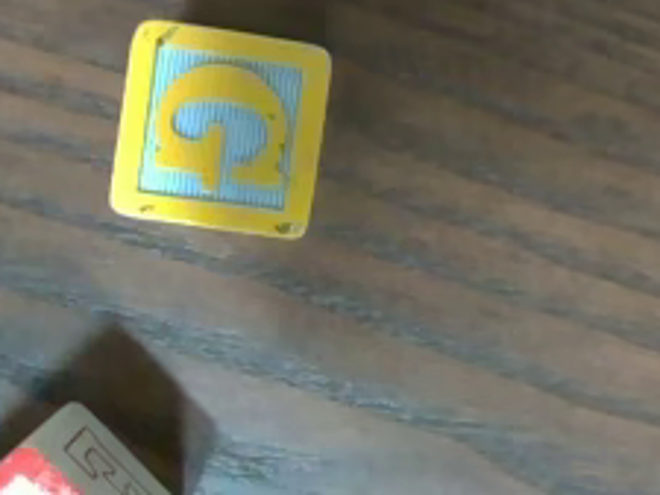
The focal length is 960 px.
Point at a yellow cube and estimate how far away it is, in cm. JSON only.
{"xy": [227, 89], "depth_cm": 14.4}
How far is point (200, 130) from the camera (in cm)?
14.4
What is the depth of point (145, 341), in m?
0.174
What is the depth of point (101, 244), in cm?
17.3
